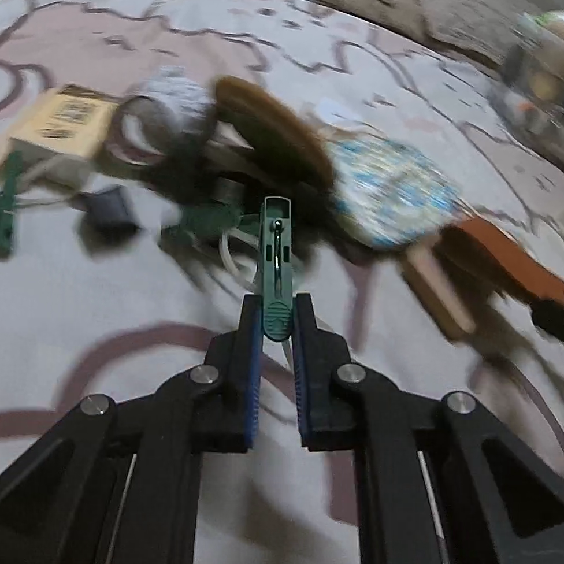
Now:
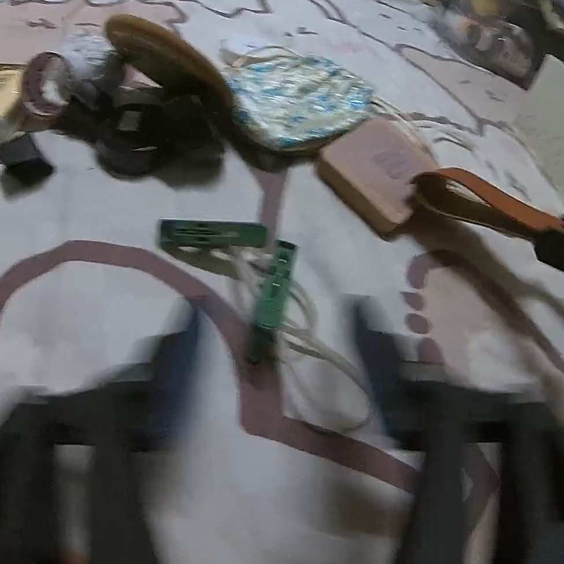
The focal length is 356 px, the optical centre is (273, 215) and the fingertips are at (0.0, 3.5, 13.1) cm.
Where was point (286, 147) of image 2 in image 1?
[381, 246]
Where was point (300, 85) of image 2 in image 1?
[391, 175]
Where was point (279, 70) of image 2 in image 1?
[371, 153]
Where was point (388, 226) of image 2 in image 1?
[458, 334]
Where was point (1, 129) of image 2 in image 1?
[80, 169]
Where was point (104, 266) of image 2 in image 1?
[201, 352]
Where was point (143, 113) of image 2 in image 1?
[242, 185]
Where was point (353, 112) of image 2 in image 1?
[438, 213]
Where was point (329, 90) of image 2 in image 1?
[416, 183]
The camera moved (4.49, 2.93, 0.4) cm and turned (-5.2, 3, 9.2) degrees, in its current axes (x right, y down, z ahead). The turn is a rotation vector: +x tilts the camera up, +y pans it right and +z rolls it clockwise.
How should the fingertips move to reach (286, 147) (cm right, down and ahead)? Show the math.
Same point in image 1: (381, 246)
Lens distortion: small
Corrected for the turn = (381, 246) rotated by (5.2, -3, -9.2) degrees = (362, 198)
Disparity in x = 362 - 286 = 76 px
Pixels from centre = 362 - 273 = 89 px
Depth = (focal length * move right - pixels from centre * move ahead) / disparity = (356 * 4.49 - 89 * 0.4) / 76 = (1598.44 - 35.6) / 76 = 1562.84 / 76 = 20.6 cm
Right of the camera = (x - centre x) * depth / focal length = (286 - 273) * 20.6 / 356 = 0.8 cm
Down from the camera = (y - centre y) * depth / focal length = (147 - 215) * 20.6 / 356 = -3.9 cm
Offset = (right, down, depth) - fingertips = (0.8, -3.9, 20.6) - (0.0, 3.5, 13.1) = (0.8, -7.4, 7.5) cm
If I closed now, would that point be between the fingertips? no
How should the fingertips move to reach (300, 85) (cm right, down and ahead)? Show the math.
Same point in image 1: (391, 175)
Lens distortion: small
Corrected for the turn = (391, 175) rotated by (5.2, -3, -9.2) degrees = (362, 126)
Disparity in x = 362 - 300 = 62 px
Pixels from centre = 362 - 273 = 89 px
Depth = (focal length * move right - pixels from centre * move ahead) / disparity = (356 * 4.49 - 89 * 0.4) / 62 = (1598.44 - 35.6) / 62 = 1562.84 / 62 = 25.2 cm
Right of the camera ~ 2.0 cm
Down from the camera ~ -9.7 cm
Offset = (right, down, depth) - fingertips = (2.0, -9.7, 25.2) - (0.0, 3.5, 13.1) = (2.0, -13.2, 12.1) cm
If I closed now, would that point be between the fingertips? no
